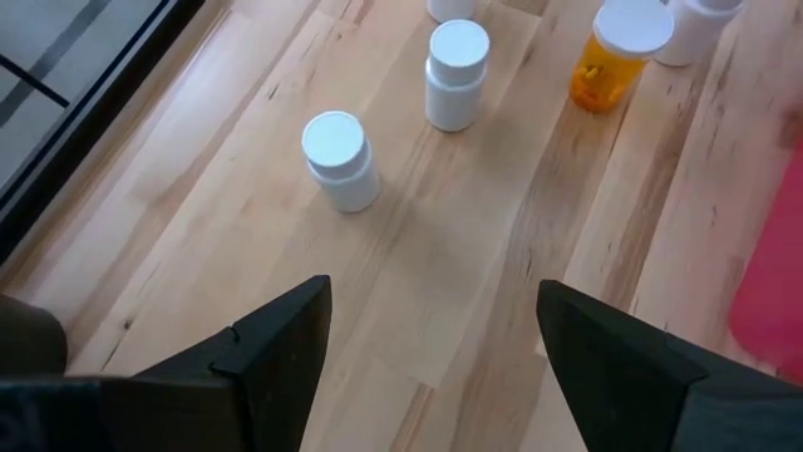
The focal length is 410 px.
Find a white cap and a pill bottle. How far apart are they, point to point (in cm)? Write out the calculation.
White cap: pixel (458, 42), depth ≈ 24.0 cm
Pill bottle: pixel (634, 23), depth ≈ 24.3 cm
Gap across the image ≈ 10.8 cm
Depth gap = 24.3 − 24.0 = 0.3 cm
Straight-line distance = √(gap across the image² + depth gap²) = √(10.8² + 0.3²) = 10.8 cm
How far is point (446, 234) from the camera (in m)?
0.28
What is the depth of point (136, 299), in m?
0.28
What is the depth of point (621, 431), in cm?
7.3
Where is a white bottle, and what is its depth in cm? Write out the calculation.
Pixel: (456, 68)
Edge pixels: (426, 71), (483, 79)
Size in the image = √((483 − 426)² + (79 − 71)²) = 58 px
Physical size ≈ 3.6 cm
Depth = focal length × physical size / size in the image = 410 × 3.6 / 58 = 25.4 cm
